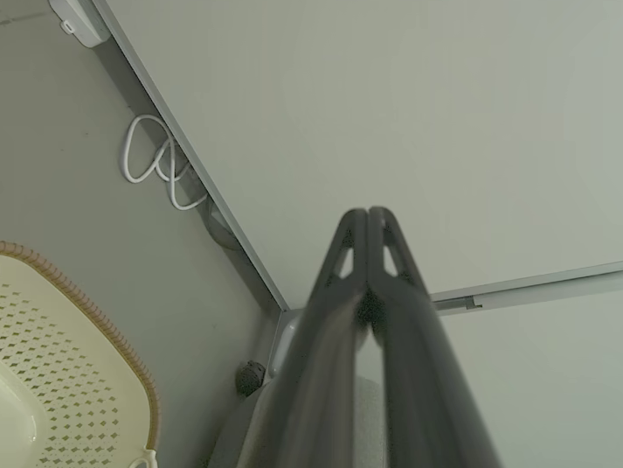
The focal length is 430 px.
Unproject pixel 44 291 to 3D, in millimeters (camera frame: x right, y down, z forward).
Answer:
(-250, 53, 447)

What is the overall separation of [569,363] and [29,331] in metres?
1.032

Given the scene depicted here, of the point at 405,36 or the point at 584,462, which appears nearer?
the point at 405,36

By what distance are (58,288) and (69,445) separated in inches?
8.18

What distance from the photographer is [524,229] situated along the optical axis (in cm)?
76.4

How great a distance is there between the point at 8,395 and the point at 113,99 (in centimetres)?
46.7

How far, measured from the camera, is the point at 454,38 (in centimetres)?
58.1

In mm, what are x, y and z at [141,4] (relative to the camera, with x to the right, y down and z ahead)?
(-257, -348, 652)

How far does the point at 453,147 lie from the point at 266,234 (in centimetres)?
41.4

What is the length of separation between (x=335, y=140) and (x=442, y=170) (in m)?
0.195

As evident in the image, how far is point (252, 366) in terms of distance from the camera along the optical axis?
932 mm

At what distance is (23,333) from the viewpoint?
49.2cm

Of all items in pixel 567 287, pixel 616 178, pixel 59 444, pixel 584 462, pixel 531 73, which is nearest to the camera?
pixel 59 444

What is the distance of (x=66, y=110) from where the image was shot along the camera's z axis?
0.671 metres

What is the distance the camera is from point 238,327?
0.972 meters

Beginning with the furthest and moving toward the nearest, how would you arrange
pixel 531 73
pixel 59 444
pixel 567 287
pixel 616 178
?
pixel 567 287 > pixel 616 178 > pixel 531 73 > pixel 59 444

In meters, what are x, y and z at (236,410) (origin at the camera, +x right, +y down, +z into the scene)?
(-0.130, 0.318, 0.830)

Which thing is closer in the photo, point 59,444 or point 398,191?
point 59,444

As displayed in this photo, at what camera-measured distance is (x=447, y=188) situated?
29.22 inches

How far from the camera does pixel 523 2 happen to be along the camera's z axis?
1.740 ft

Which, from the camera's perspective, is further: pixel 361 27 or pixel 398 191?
pixel 398 191

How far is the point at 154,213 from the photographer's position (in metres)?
0.802

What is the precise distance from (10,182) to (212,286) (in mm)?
418
